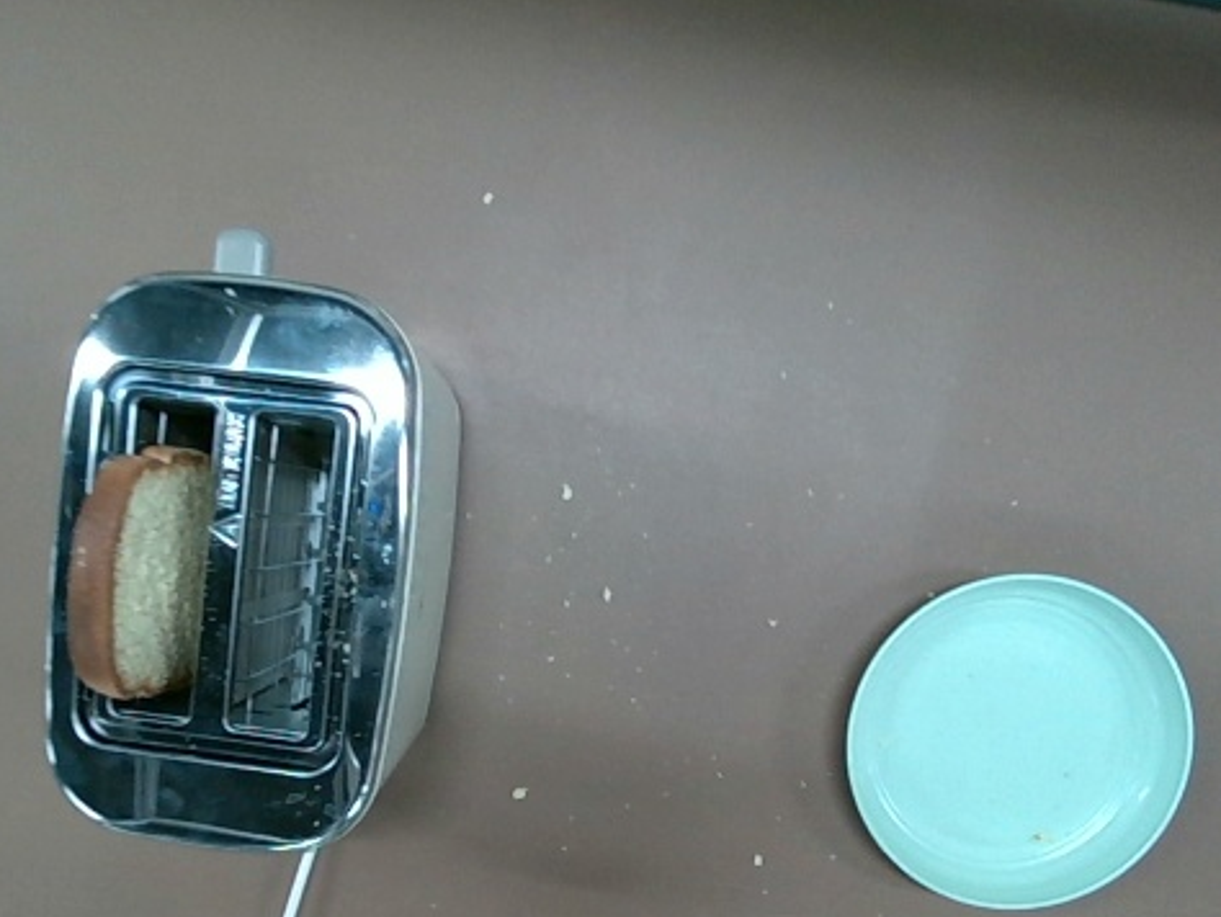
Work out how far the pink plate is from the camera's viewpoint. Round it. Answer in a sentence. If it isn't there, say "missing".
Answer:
missing
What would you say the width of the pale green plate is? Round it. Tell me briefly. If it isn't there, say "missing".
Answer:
Best guess: 0.20m.
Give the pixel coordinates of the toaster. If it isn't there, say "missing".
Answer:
413,493
